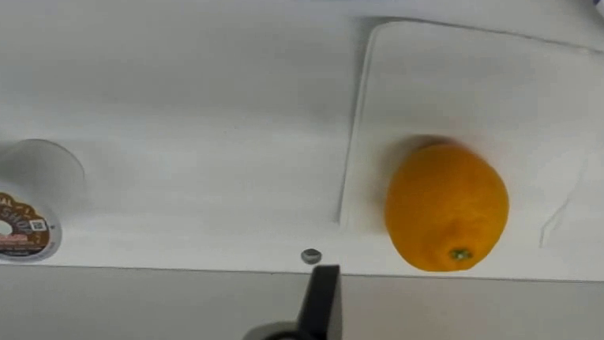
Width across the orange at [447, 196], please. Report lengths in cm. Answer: 6.0
